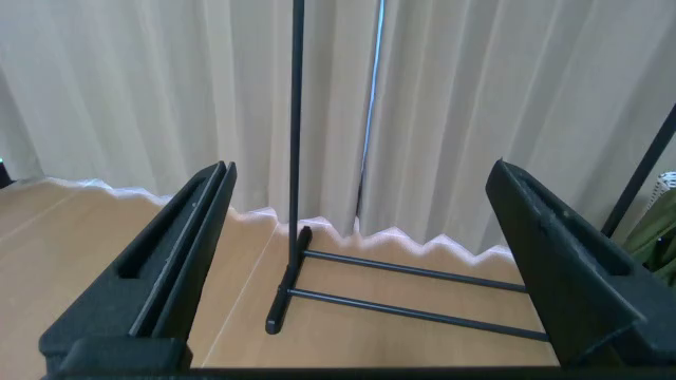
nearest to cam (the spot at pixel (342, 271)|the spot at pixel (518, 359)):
spot at pixel (518, 359)
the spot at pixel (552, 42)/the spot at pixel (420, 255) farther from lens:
spot at pixel (420, 255)
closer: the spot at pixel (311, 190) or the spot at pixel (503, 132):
spot at pixel (503, 132)
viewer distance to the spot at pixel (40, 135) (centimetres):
130.5
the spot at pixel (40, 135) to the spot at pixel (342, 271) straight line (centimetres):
126.7
